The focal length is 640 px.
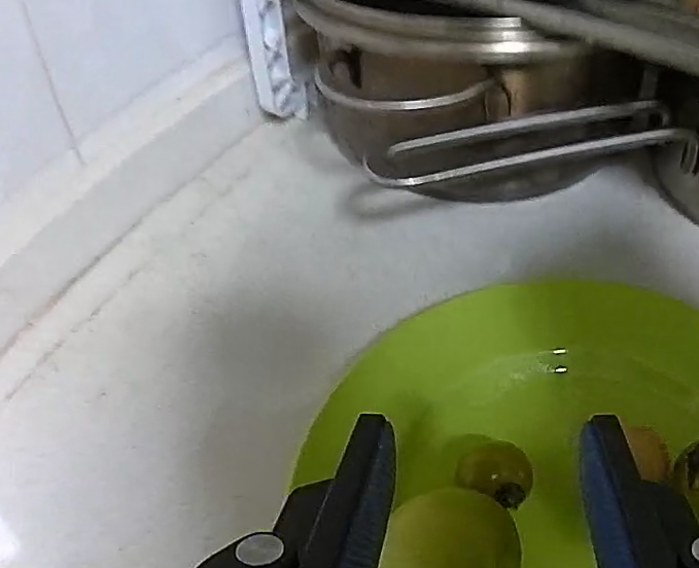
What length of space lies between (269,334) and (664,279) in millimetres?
199

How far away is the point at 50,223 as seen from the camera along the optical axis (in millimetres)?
315

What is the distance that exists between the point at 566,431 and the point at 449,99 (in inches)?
5.70

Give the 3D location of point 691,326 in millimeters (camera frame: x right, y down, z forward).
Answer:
(148, 20, 247)

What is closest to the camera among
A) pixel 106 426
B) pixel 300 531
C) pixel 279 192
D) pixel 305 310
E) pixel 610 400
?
pixel 300 531

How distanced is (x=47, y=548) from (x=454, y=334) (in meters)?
0.206

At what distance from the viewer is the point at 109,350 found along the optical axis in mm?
308

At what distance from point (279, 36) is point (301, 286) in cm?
15.5

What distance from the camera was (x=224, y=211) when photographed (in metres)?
0.364

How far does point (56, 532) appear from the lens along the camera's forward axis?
245 millimetres

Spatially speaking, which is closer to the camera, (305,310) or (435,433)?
(435,433)

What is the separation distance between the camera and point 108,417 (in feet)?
0.923

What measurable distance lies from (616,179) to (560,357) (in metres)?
0.141

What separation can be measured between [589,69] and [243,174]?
0.213 meters

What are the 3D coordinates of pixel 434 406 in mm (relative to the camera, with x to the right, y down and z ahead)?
(34, 50, 254)

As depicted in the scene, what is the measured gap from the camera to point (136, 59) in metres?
0.333

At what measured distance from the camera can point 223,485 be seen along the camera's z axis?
25.3 centimetres

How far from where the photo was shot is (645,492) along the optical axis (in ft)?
0.281

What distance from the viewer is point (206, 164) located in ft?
1.281

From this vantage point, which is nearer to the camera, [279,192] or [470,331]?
[470,331]

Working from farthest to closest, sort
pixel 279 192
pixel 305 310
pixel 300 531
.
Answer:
1. pixel 279 192
2. pixel 305 310
3. pixel 300 531

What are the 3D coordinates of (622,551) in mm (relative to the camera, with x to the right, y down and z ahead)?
(36, 38, 77)

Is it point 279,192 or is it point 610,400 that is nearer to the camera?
point 610,400
